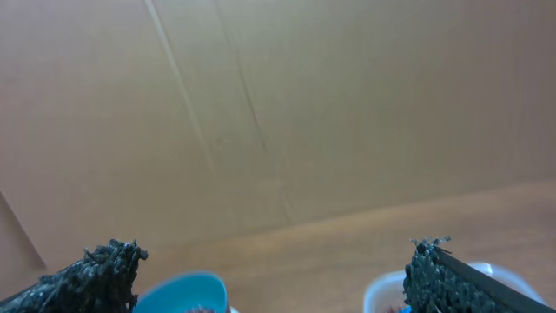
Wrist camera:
1. Not the pixel distance, the real one: how far is point x=102, y=133 from point x=357, y=20 (centimeters)? A rough figure will do. Leave out the unit.
63
2. What's the camera depth reading for point x=140, y=285 (centimeters)? A rough figure will do. Leave out the unit.
63
3. Which is at a greater distance from the camera, point x=486, y=102 or point x=102, y=133?
point x=102, y=133
4. depth from camera for point x=454, y=34
[centimeters] A rough figure will do. Leave out the unit.
48
5. What depth does the camera see point x=554, y=197 at (centimeters)? A rough figure will do. Leave out the unit.
46
